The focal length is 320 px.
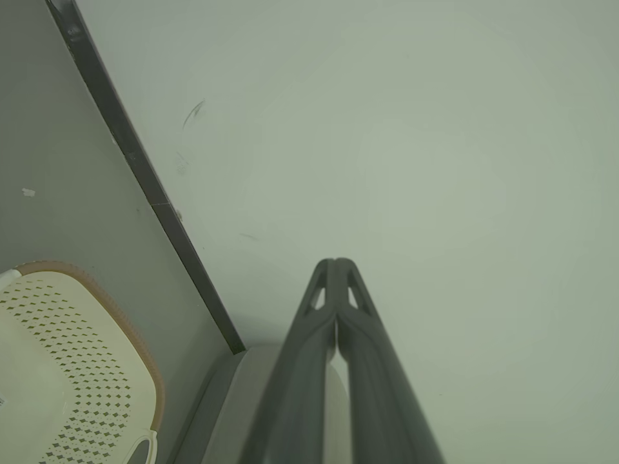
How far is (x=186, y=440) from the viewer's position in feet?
2.076

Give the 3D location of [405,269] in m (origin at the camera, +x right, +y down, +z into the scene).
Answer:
(0.183, 0.072, 0.592)

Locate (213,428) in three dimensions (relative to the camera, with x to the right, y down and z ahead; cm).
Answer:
(-18.1, 37.3, 62.1)

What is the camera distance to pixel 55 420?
17.54 inches

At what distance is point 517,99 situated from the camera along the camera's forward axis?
404 mm

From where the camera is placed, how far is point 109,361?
1.470 feet

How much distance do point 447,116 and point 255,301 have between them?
0.566 m

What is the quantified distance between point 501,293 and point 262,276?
485 millimetres

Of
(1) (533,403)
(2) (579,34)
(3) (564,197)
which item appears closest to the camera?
(2) (579,34)

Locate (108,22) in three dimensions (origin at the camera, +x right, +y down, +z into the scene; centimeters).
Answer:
(-30.7, -32.0, 49.0)

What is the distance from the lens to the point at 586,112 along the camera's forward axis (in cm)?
38.5

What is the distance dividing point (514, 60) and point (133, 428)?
69.7 centimetres

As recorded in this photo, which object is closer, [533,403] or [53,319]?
[53,319]

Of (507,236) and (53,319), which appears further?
(507,236)

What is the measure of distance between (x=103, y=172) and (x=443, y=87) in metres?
0.591

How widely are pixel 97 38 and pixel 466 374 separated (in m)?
0.943

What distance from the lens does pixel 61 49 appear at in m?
0.524

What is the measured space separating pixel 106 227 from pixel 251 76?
1.221 ft

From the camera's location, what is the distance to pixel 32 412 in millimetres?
436

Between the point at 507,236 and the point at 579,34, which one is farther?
the point at 507,236

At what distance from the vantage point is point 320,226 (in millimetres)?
603

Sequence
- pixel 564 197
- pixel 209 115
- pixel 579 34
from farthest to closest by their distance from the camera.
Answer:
pixel 209 115, pixel 564 197, pixel 579 34

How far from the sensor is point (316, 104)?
0.493 m
